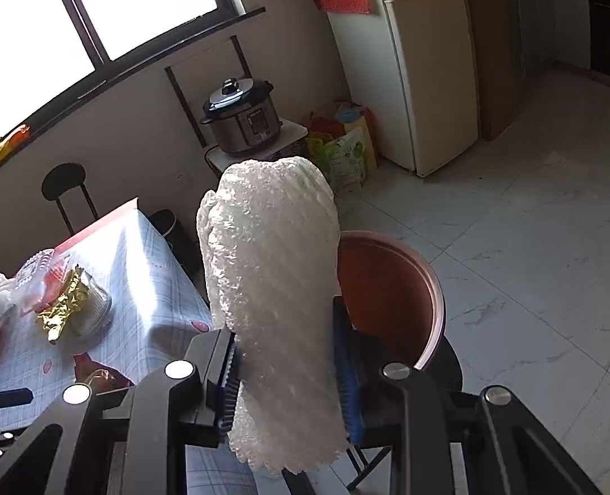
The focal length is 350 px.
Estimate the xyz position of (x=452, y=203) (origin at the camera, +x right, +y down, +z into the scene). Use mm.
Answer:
(649, -181, 1411)

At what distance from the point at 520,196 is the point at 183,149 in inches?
61.76

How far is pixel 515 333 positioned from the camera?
3.087 ft

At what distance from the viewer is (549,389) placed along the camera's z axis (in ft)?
2.54

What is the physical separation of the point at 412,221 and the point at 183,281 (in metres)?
1.11

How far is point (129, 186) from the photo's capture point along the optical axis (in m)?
1.46

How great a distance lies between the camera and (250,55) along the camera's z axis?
1426mm

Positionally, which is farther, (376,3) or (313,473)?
(376,3)

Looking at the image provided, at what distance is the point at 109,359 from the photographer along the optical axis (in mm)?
393

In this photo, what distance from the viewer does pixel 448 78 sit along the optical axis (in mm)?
1304

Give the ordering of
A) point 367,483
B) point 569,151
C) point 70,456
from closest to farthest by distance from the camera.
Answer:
point 70,456
point 367,483
point 569,151

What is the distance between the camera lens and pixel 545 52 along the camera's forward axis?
1.93 m

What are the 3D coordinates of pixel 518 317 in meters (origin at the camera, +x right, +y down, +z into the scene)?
(0.709, 0.244, 0.974)

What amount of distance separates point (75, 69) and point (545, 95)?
279.2cm

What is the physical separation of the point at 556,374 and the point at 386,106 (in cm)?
128.9

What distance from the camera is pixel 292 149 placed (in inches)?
56.80

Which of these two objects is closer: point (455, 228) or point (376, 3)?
point (376, 3)

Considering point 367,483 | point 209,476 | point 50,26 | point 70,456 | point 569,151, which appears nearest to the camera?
point 70,456

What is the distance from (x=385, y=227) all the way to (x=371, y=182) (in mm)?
335

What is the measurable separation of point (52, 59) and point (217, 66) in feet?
2.63

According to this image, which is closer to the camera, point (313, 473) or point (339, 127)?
point (313, 473)

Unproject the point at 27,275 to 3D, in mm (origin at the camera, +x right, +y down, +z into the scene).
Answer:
(-503, 65, 481)

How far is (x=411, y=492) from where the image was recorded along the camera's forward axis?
0.145 ft
